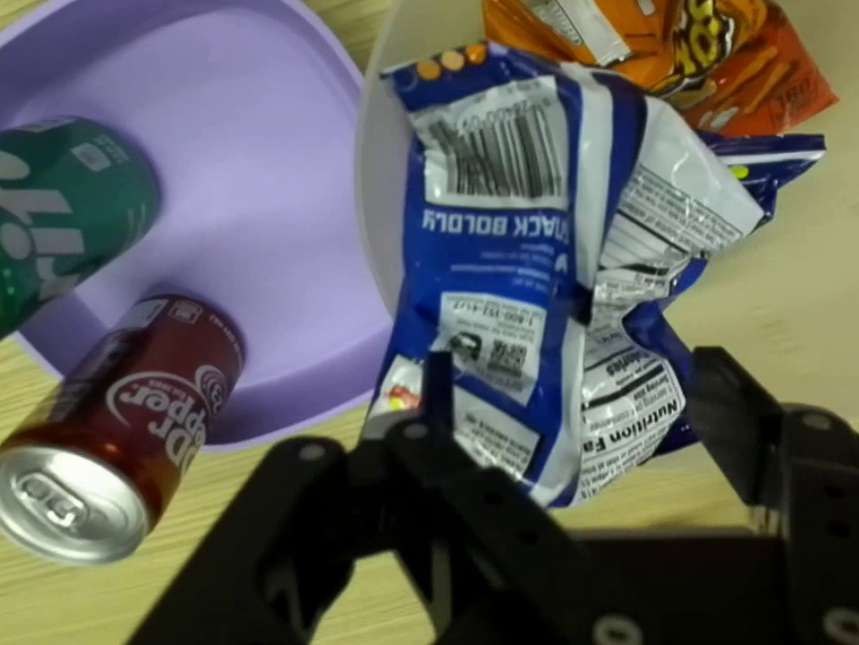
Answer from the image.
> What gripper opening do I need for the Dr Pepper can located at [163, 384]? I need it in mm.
about 56 mm
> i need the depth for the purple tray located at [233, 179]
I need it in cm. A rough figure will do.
about 27 cm
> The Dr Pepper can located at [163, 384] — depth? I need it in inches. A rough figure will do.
about 10 in
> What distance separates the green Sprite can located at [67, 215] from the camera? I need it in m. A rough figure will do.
about 0.21 m
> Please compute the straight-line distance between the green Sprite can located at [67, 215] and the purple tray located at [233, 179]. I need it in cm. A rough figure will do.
about 7 cm
